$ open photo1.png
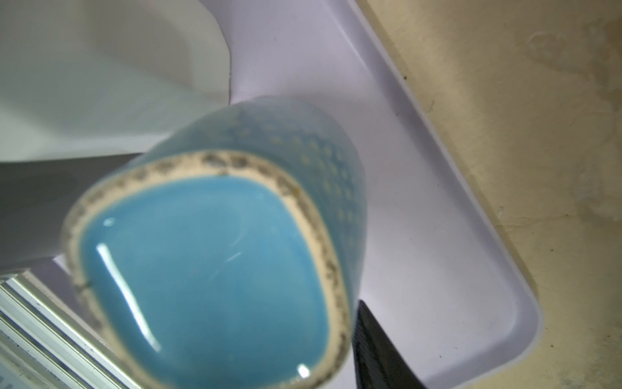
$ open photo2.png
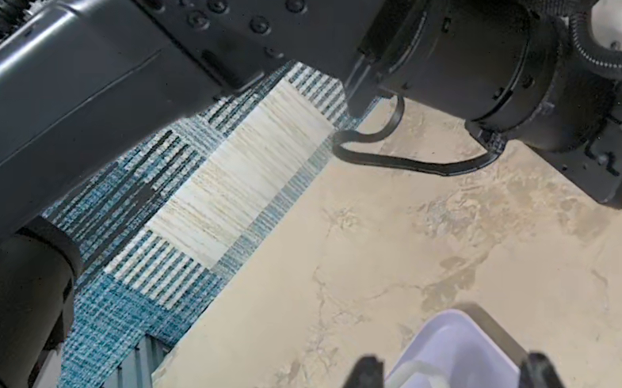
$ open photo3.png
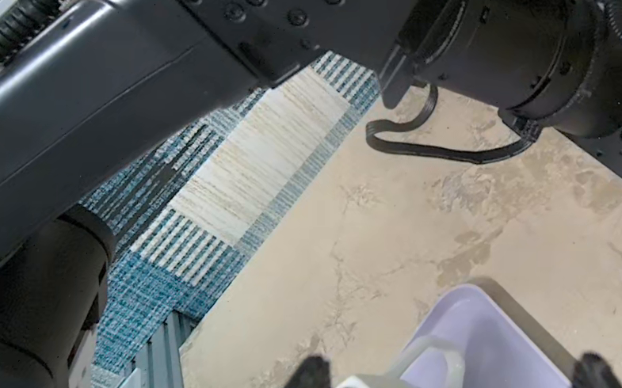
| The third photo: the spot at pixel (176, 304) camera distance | 87 centimeters |
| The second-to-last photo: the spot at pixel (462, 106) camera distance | 21 centimeters |
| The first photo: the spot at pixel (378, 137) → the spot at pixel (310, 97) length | 5 centimeters |
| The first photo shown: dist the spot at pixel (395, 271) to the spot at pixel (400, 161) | 7 centimeters |
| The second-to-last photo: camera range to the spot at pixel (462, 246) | 50 centimeters |
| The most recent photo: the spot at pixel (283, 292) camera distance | 68 centimeters |
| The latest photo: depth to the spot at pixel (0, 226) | 25 centimeters |
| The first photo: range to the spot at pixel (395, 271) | 15 centimeters |
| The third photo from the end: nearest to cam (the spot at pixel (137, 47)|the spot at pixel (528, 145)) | the spot at pixel (137, 47) |
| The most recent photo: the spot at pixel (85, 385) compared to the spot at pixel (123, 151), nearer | the spot at pixel (123, 151) |
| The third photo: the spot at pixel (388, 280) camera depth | 54 centimeters |
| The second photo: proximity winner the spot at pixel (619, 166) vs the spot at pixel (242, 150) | the spot at pixel (619, 166) |
